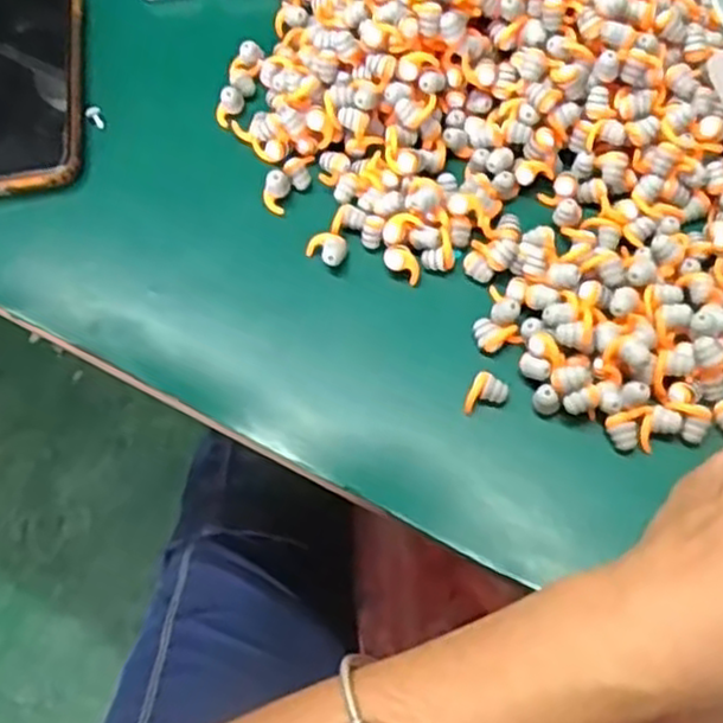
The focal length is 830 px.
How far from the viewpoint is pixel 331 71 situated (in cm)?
38.8

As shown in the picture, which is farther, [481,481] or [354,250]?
[354,250]

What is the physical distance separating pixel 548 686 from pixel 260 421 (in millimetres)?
152

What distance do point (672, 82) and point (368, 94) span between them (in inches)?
5.44

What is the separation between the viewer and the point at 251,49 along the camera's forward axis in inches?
16.23

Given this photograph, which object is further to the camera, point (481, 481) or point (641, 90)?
point (641, 90)

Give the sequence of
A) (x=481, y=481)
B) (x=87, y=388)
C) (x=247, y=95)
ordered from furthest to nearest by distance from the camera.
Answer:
(x=87, y=388)
(x=247, y=95)
(x=481, y=481)

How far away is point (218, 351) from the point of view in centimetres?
36.0

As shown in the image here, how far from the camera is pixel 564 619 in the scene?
0.271 m

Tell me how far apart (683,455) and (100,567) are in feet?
2.852

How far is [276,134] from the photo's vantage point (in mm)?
388

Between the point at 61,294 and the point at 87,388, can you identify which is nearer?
the point at 61,294

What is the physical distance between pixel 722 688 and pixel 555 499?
0.299 feet

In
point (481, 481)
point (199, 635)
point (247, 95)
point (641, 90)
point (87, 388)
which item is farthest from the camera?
point (87, 388)

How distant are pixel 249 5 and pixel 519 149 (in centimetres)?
17.8

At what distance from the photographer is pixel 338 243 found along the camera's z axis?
369 mm

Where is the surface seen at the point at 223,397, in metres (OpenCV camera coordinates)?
(-0.057, 0.015, 0.349)

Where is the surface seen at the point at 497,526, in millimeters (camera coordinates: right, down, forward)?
(52, 63, 319)

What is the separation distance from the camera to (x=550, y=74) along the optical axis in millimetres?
368

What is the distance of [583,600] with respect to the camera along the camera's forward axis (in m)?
0.274

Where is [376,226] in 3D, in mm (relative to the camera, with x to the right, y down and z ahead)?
(7, -60, 368)

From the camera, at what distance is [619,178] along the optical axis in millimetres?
369

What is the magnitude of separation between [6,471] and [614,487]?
3.187 ft
